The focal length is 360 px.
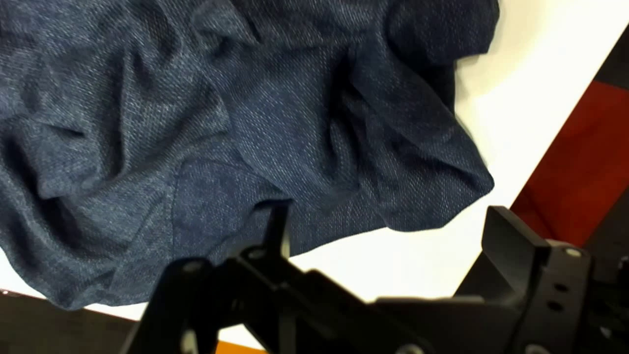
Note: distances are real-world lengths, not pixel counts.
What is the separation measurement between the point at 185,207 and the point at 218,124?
13.1 centimetres

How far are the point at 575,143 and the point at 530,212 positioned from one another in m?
0.275

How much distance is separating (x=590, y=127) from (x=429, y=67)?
43.97 inches

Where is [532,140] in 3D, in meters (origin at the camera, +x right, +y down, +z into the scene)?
(0.244, -0.043, 0.408)

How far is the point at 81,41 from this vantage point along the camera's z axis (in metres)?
0.349

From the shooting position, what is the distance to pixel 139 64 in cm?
35.4

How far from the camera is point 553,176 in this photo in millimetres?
1244

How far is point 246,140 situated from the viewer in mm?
364

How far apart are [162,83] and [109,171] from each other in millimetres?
126

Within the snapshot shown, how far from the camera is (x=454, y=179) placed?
0.388 metres

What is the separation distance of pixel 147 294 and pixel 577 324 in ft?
1.805

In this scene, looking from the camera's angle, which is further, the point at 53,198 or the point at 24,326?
the point at 24,326

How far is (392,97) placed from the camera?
334 millimetres

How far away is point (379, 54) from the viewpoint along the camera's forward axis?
1.057ft

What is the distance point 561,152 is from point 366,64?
1165 millimetres

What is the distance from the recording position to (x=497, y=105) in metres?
0.391

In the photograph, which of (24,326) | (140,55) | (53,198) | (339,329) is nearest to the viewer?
(339,329)

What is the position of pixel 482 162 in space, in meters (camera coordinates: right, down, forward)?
(0.178, -0.017, 0.390)

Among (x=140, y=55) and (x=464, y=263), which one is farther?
(x=464, y=263)

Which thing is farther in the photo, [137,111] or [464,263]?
[464,263]

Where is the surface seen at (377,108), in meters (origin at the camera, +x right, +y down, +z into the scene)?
(0.058, -0.068, 0.349)

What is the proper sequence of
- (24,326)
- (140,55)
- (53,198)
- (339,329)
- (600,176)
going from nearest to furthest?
(339,329)
(140,55)
(53,198)
(600,176)
(24,326)

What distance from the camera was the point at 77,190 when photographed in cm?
43.1
